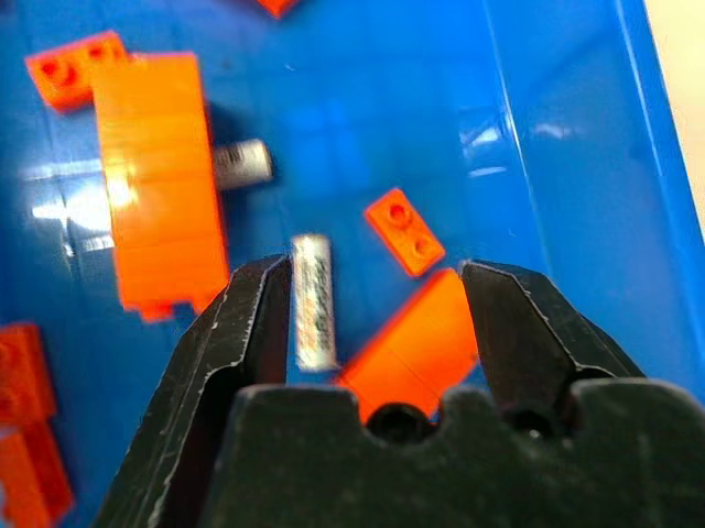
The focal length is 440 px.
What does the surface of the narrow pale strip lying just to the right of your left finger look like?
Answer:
It has a mottled, speckled surface with lighter ends.
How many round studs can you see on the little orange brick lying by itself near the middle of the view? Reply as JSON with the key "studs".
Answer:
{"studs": 2}
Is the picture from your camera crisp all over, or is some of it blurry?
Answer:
Some of it is blurry, including the orange pieces along the left side.
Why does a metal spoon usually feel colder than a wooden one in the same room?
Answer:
Metal conducts heat away from your hand faster than wood does, so it feels colder at the same temperature.
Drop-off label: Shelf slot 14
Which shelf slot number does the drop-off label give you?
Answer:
The label gives shelf slot 14.
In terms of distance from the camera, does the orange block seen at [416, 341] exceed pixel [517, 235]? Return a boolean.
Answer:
false
